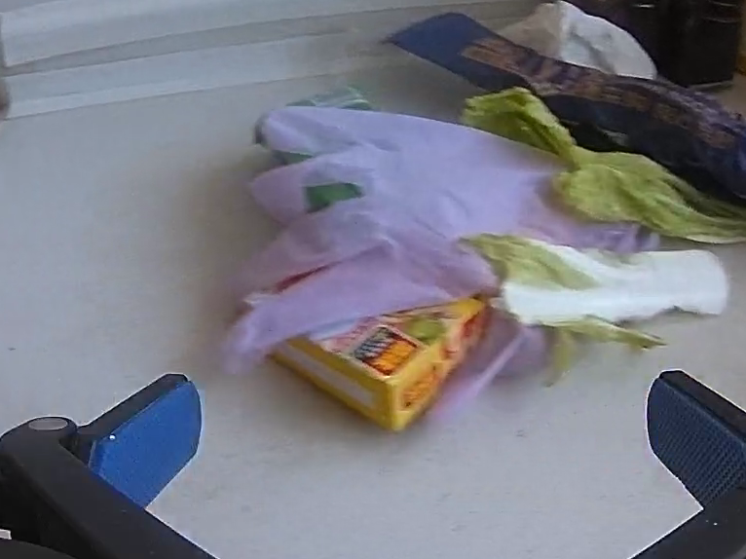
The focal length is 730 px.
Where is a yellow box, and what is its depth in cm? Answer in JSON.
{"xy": [384, 365], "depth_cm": 23.8}
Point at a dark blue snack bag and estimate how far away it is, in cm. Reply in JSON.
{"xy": [729, 154], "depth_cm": 32.5}
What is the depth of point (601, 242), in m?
0.297
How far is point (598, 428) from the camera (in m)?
0.254
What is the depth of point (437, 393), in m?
0.257
